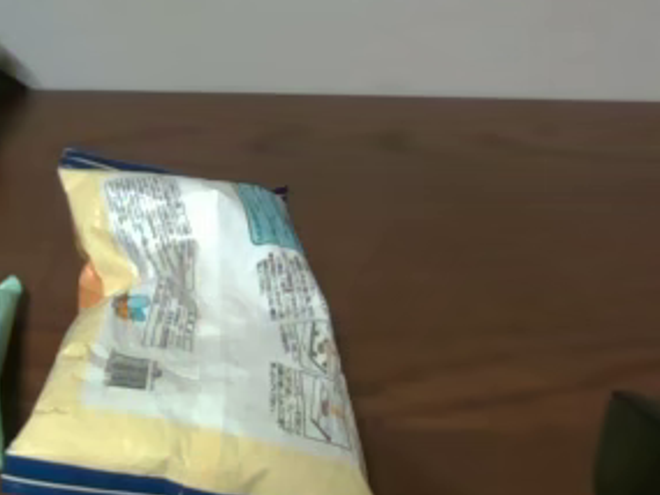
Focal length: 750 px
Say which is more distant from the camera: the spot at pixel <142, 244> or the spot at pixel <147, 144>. spot at pixel <147, 144>
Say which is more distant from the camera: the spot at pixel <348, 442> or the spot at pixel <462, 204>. spot at pixel <462, 204>
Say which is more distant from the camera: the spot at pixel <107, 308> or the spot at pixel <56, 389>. spot at pixel <107, 308>
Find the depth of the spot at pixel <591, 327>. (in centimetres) 39.2
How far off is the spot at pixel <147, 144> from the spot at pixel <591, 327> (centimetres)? 30.2
